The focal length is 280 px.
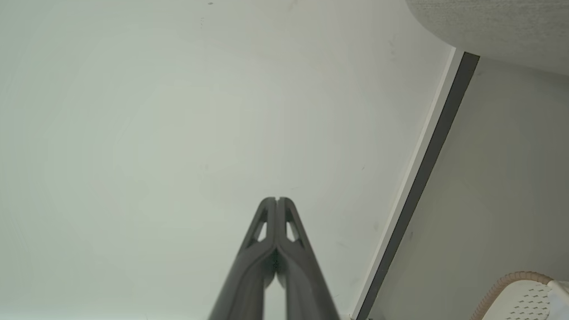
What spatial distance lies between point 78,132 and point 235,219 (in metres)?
0.44

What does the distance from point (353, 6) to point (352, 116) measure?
223 mm

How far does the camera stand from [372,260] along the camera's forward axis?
0.89 metres

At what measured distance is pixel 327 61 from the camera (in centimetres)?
60.2

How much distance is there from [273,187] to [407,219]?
1.390 ft

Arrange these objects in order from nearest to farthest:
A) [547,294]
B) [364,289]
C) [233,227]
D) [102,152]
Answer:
[547,294] < [102,152] < [233,227] < [364,289]

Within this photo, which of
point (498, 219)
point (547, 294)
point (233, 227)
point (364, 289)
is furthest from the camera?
point (364, 289)

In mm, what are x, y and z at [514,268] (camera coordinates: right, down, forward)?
(430, 201, 479)

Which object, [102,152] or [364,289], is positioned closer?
[102,152]

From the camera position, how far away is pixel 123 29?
1.796 ft

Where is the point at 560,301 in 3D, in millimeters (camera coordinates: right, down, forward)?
(394, 200, 352)

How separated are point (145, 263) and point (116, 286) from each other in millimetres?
165

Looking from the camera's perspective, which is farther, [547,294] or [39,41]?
[39,41]

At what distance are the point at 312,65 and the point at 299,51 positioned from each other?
0.131 feet

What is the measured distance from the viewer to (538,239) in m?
0.45

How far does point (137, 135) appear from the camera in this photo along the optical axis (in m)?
0.65

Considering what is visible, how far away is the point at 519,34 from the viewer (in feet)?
0.71

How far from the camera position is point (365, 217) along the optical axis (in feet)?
2.63

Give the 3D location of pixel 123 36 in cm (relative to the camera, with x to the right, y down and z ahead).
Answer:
(-32.1, -24.5, 55.3)

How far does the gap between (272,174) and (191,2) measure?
405mm

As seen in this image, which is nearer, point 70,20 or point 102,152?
point 70,20

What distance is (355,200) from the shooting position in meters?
0.77

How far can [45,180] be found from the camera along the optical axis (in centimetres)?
67.9
